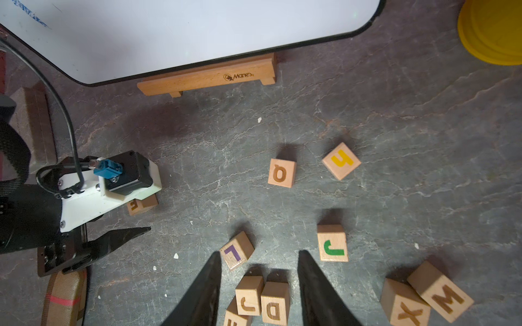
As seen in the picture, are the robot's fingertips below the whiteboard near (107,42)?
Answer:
Yes.
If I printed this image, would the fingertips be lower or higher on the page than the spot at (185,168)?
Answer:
In the image, the fingertips appear lower than the spot at (185,168).
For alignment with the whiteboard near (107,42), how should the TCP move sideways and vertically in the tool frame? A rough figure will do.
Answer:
You'd go 18 cm to the left and 11 cm up.
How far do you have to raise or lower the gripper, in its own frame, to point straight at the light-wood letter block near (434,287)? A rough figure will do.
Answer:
The gripper's vertical error to the light-wood letter block near (434,287), expressed in its own frame, is 9 cm down.
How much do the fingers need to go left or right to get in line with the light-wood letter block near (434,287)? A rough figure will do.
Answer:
17 cm to the right.
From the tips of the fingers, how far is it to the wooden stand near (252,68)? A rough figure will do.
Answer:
18 cm from the fingertips.
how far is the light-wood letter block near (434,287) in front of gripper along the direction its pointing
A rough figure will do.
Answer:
The light-wood letter block near (434,287) is 5 cm ahead.
